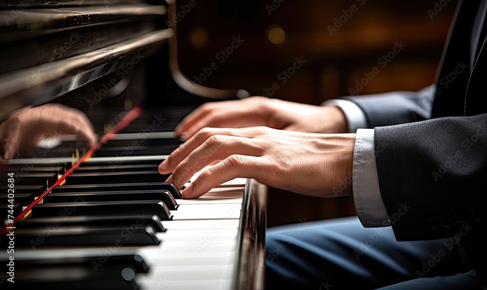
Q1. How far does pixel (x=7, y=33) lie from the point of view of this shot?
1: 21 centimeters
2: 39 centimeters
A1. 2

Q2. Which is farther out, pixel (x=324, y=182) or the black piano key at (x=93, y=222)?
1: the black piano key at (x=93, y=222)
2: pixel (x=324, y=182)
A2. 2

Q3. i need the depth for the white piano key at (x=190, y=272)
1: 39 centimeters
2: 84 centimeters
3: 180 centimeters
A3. 1

